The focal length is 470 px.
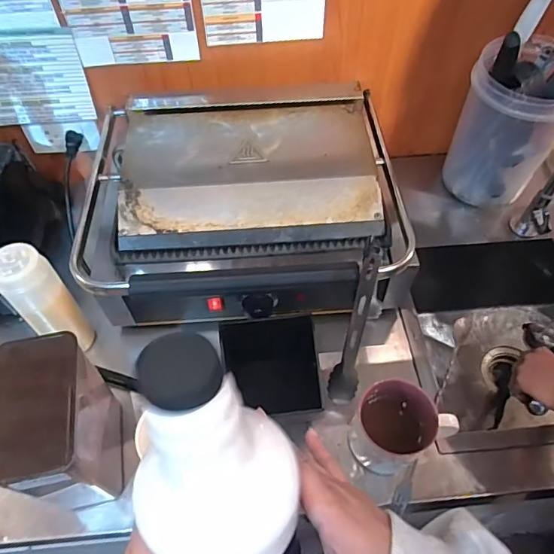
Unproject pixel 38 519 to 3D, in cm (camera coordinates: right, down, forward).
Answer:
(-28.8, 29.2, 56.0)

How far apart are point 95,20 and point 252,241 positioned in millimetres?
384

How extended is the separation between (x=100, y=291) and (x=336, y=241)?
299 millimetres

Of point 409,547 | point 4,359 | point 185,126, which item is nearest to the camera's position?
point 409,547

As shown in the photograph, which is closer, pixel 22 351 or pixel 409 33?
pixel 22 351

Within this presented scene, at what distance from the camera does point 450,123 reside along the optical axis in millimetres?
821

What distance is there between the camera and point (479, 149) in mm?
737

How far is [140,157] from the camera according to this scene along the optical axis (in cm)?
63.2

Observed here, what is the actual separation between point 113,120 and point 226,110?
17.8 centimetres

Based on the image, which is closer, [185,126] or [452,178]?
[185,126]

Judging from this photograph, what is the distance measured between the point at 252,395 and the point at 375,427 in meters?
0.15

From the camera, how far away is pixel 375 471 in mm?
574

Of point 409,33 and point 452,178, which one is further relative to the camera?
point 452,178

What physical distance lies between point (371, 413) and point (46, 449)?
0.34m

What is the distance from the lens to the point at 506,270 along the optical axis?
3.779 ft

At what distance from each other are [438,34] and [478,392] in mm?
619

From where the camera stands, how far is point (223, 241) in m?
0.59

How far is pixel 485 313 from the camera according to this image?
0.94 meters

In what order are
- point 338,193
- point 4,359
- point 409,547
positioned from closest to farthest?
point 409,547 < point 4,359 < point 338,193

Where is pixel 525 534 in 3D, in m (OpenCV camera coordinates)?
(0.614, 0.637, 1.152)

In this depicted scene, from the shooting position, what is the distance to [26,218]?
2.404ft

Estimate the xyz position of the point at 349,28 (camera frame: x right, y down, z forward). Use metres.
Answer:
(0.107, -0.366, 0.684)

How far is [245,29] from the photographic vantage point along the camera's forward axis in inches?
26.46
